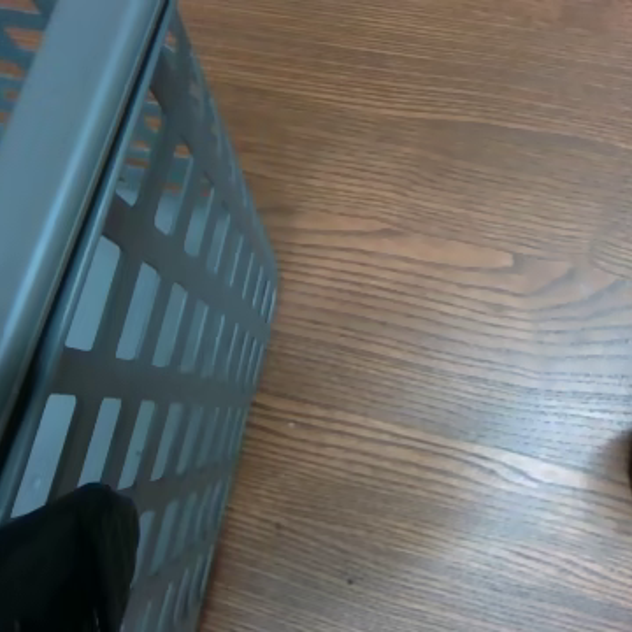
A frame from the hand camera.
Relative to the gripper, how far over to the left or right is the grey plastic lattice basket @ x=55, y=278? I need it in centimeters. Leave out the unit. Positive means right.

-5.0

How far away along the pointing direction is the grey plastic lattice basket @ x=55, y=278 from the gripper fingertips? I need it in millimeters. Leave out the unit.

8

